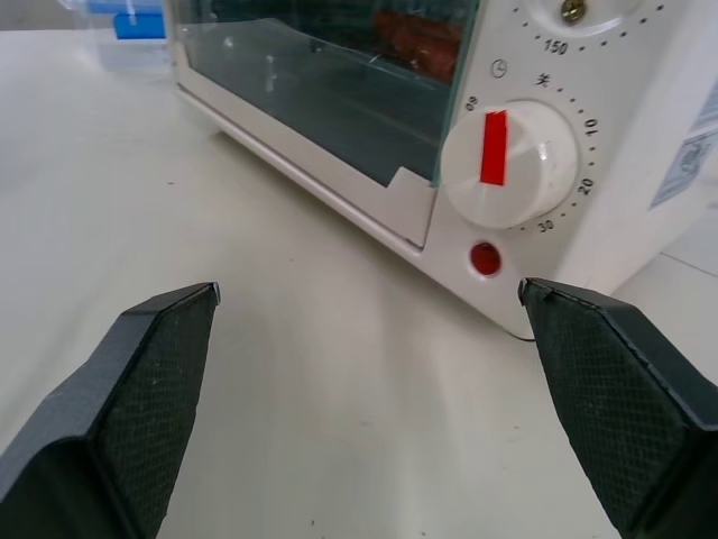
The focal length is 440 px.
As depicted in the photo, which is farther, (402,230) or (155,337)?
(402,230)

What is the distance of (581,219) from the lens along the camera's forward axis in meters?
0.139

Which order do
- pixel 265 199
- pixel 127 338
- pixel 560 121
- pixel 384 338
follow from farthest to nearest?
pixel 265 199 > pixel 384 338 > pixel 560 121 > pixel 127 338

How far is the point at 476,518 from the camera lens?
0.417 feet

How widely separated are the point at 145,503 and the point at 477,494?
103 mm

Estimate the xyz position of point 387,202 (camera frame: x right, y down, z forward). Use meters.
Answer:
(0.016, -0.031, 0.208)

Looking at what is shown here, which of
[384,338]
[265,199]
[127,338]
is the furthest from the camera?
[265,199]

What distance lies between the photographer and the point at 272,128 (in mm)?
261

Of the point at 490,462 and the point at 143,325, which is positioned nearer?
the point at 143,325

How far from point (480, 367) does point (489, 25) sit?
0.411ft

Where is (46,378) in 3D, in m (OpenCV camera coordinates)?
(-0.114, 0.041, 0.162)

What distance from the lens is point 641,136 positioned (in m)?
0.126

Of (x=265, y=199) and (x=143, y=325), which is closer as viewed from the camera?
(x=143, y=325)

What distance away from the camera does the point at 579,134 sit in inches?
5.15

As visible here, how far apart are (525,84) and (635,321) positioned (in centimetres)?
9.8

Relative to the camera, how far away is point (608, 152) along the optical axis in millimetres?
128

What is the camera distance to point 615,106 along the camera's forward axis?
0.404 feet

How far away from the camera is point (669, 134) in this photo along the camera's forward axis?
13.7 centimetres

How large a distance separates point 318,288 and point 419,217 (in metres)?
0.060

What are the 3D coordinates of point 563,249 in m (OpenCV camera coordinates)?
(0.070, -0.006, 0.146)

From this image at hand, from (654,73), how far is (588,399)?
0.091m

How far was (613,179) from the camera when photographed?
13.1 cm

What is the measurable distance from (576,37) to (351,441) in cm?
14.2
